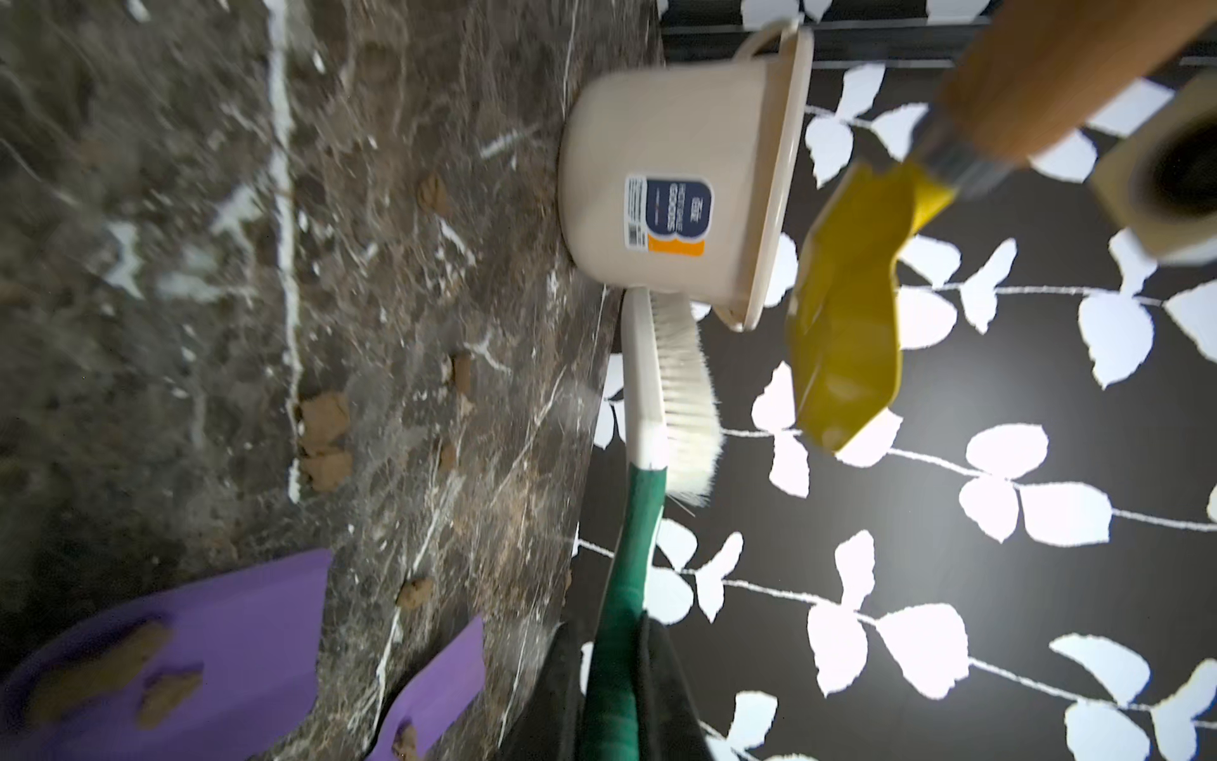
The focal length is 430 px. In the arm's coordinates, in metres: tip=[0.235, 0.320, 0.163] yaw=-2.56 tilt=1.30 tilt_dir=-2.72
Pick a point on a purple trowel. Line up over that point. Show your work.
Purple trowel: at (243, 622)
Going straight down, the gripper lands at: (137, 485)
Gap right in the image ≈ -0.006 m (measured parallel to the ground, though from here the point appears right of the landing spot)
Gap up in the image ≈ -0.058 m
Image right, in the arm's axes = (cos(yaw), sin(yaw)) = (cos(-2.56), sin(-2.56)) = (-0.836, -0.549)
Image up, in the arm's axes = (-sin(yaw), cos(yaw)) = (0.549, -0.836)
Move = gap right × image right + gap up × image up = -0.006 × (-0.836, -0.549) + (-0.058) × (0.549, -0.836) = (-0.027, 0.052) m
Goal = tip + move = (0.235, 0.320) + (-0.027, 0.052) = (0.208, 0.372) m
Distance to move = √((-0.027)² + 0.052²) = 0.059 m
Lined up before moving (within 0.02 m)? 0.059 ≥ 0.02, so no
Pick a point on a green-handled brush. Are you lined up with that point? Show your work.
Green-handled brush: at (661, 471)
Going straight down, the gripper lands at: (137, 485)
Gap right in the image ≈ 0.040 m
Gap up in the image ≈ 0.010 m
Image right, in the arm's axes = (cos(yaw), sin(yaw)) = (cos(-2.56), sin(-2.56)) = (-0.836, -0.549)
Image up, in the arm's axes = (-sin(yaw), cos(yaw)) = (0.549, -0.836)
Move = gap right × image right + gap up × image up = 0.040 × (-0.836, -0.549) + 0.010 × (0.549, -0.836) = (-0.028, -0.030) m
Goal = tip + move = (0.235, 0.320) + (-0.028, -0.030) = (0.207, 0.290) m
Distance to move = √((-0.028)² + (-0.030)²) = 0.041 m
Lined up (within 0.02 m)? 0.041 ≥ 0.02, so no
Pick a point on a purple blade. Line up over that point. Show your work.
Purple blade: at (437, 695)
Going straight down, the gripper lands at: (137, 485)
Gap right in the image ≈ 0.045 m
Gap up in the image ≈ -0.244 m
Image right, in the arm's axes = (cos(yaw), sin(yaw)) = (cos(-2.56), sin(-2.56)) = (-0.836, -0.549)
Image up, in the arm's axes = (-sin(yaw), cos(yaw)) = (0.549, -0.836)
Move = gap right × image right + gap up × image up = 0.045 × (-0.836, -0.549) + (-0.244) × (0.549, -0.836) = (-0.172, 0.179) m
Goal = tip + move = (0.235, 0.320) + (-0.172, 0.179) = (0.063, 0.499) m
Distance to move = √((-0.172)² + 0.179²) = 0.248 m
Lined up before moving (within 0.02 m)? 0.248 ≥ 0.02, so no
